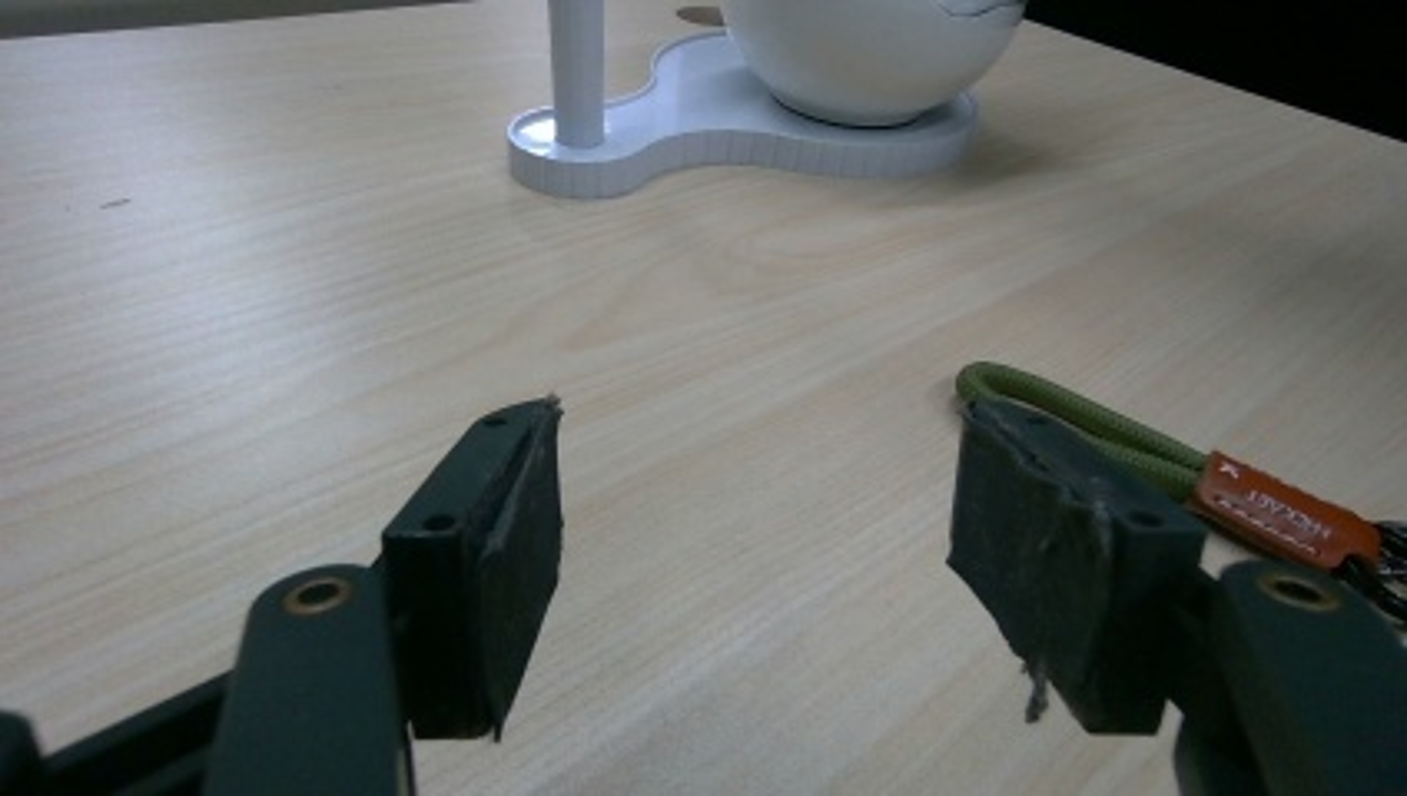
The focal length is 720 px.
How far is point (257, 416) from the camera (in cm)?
17.8
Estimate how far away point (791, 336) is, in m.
0.225
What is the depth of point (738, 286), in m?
0.243
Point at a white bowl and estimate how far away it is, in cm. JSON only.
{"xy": [861, 61], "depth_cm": 28.3}
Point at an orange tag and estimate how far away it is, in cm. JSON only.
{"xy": [1272, 515], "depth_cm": 17.7}
